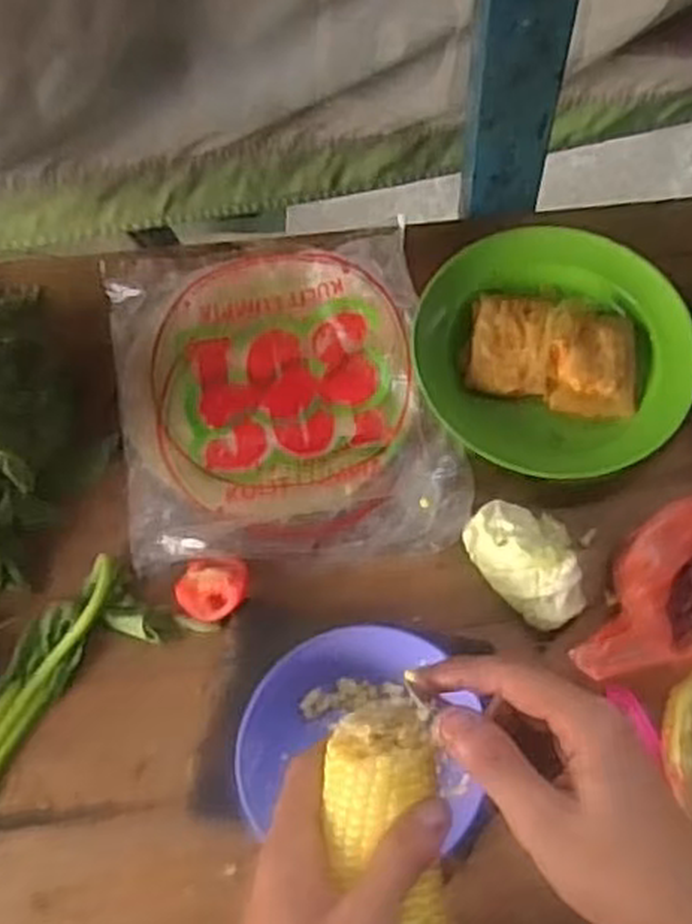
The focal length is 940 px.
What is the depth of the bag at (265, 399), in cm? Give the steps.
Endpoints: (127, 504), (471, 469)
Actual span: about 26.1 cm
Span in the image = sqrt((471 - 127)^2 + (504 - 469)^2) = 346 px
Depth = focal length * actual span / span in the image = 940 * 26.1 / 346 = 70.9 cm
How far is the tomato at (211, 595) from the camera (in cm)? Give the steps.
Endpoints: (172, 590), (249, 590)
Actual span: about 5.2 cm
Span in the image = 249 - 172 = 77 px
Depth = focal length * actual span / span in the image = 940 * 5.2 / 77 = 63.5 cm
